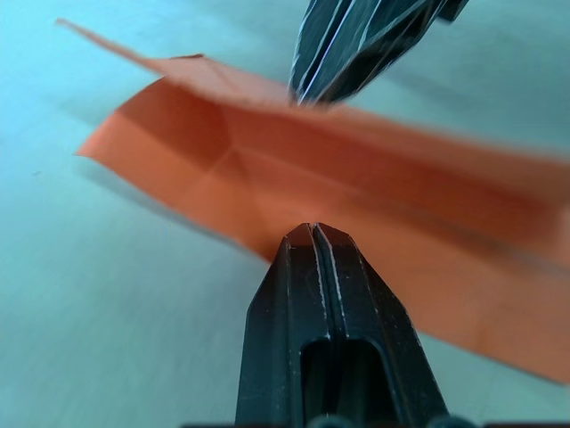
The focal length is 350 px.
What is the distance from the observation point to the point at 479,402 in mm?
81

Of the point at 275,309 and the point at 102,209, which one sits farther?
the point at 102,209

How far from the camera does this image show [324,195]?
0.110 m

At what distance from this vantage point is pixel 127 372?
3.04 inches

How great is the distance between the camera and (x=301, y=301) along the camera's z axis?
63 mm

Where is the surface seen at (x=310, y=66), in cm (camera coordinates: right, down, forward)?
(0.6, -3.5, 8.4)

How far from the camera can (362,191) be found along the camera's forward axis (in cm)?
10.8

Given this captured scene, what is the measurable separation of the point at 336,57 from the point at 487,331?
0.079 m

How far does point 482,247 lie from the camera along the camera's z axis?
3.85 inches

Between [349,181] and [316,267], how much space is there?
47mm

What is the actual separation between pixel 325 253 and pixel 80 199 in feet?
0.243

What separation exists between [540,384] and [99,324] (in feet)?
0.353

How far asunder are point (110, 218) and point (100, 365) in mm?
39

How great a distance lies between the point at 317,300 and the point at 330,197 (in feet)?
0.166

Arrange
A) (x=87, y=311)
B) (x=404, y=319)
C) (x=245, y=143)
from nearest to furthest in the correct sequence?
(x=404, y=319), (x=87, y=311), (x=245, y=143)

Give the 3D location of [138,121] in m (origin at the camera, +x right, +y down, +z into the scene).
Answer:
(-0.044, -0.027, 0.104)

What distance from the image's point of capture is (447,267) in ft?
0.337

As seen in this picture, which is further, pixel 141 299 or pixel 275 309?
pixel 141 299

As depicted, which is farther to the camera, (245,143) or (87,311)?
(245,143)

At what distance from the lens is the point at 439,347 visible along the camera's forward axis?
8.8 cm

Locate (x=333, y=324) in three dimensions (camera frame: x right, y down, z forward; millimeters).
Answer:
(8, 19, 60)

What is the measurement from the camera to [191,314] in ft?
0.283

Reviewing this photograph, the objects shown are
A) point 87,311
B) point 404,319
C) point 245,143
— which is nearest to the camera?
point 404,319
